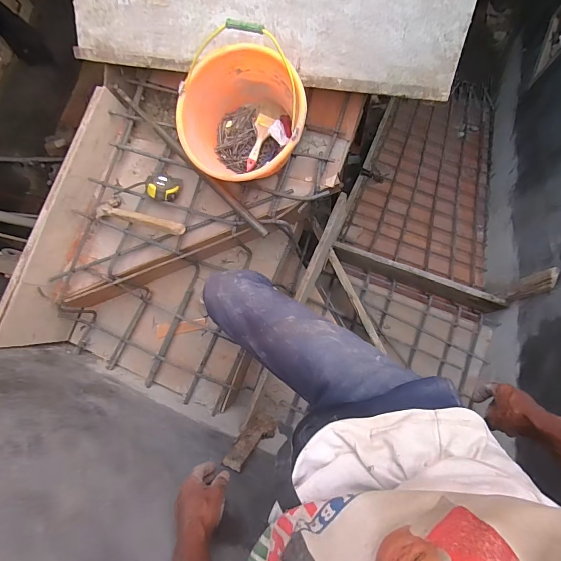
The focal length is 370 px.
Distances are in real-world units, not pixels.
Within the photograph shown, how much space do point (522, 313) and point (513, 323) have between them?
5.2 cm

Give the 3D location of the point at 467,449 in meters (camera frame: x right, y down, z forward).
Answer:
(0.187, 0.169, 0.365)

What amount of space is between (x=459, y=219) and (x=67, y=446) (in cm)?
201.3

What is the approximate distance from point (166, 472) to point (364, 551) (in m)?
0.595

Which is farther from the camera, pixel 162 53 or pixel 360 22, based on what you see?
pixel 162 53

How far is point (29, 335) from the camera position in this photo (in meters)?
1.045

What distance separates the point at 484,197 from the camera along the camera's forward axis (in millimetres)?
2153

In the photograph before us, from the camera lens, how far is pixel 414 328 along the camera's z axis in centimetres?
145.8

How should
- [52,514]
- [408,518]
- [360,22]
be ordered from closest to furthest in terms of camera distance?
1. [408,518]
2. [52,514]
3. [360,22]

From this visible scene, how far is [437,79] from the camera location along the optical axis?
2.750 feet

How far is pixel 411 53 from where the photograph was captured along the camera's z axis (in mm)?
833

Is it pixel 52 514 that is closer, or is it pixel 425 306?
pixel 52 514

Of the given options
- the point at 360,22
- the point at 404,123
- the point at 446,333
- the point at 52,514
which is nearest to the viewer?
the point at 52,514

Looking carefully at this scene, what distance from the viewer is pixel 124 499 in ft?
2.034

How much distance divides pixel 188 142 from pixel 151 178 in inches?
8.54

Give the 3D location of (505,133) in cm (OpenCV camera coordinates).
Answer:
(134.6, -88.1, 218.9)

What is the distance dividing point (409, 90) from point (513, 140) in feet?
5.164

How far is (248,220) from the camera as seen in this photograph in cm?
97.5

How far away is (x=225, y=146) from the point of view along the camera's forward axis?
983 mm

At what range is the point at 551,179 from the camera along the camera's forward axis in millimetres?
1436

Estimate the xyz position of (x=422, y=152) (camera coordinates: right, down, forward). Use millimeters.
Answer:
(901, -815, 2326)

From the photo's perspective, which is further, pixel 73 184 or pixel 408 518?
pixel 73 184

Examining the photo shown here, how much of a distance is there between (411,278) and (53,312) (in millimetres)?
1296
